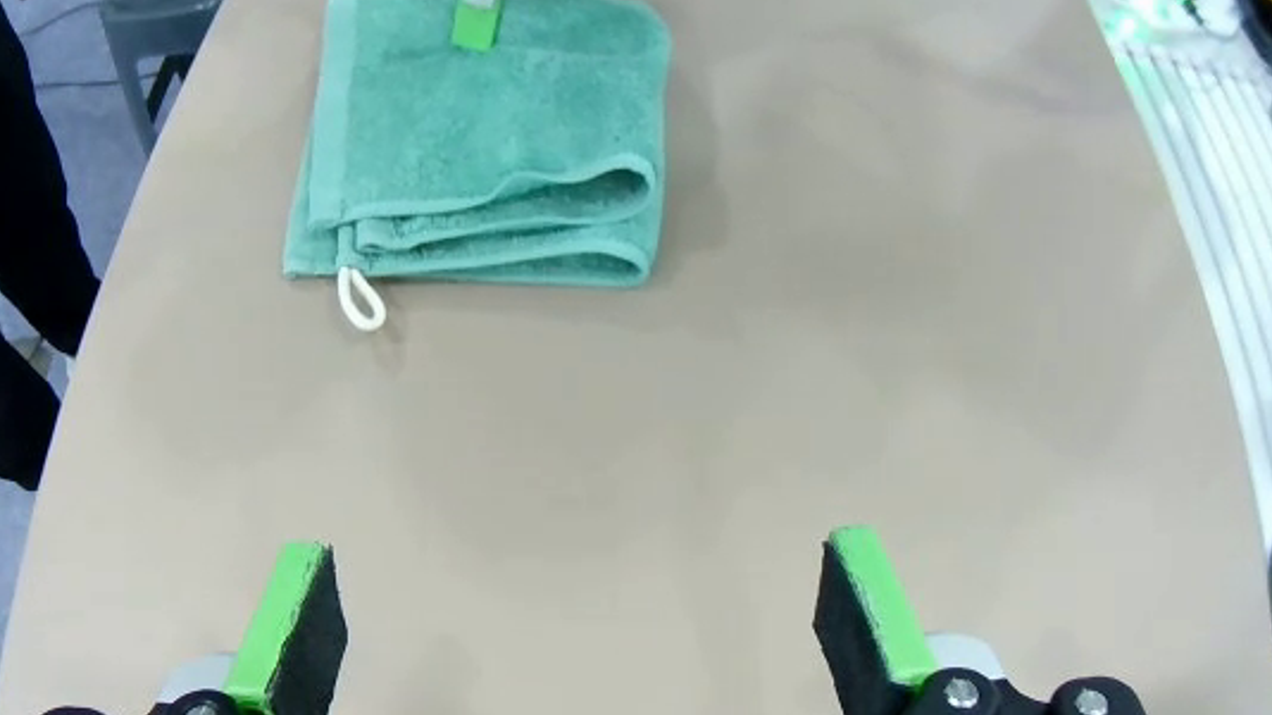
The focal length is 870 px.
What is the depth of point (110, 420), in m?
0.362
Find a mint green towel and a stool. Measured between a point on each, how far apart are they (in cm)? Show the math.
Mint green towel: at (510, 163), depth ≈ 40.7 cm
Stool: at (160, 5), depth ≈ 119.7 cm
Difference across the image ≈ 75.8 cm
Depth difference = 119.7 - 40.7 = 79.0 cm
Distance = sqrt(difference across the image^2 + depth difference^2) = sqrt(75.8^2 + 79.0^2) = 109.5 cm
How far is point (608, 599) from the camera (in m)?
0.327
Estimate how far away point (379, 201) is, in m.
0.399
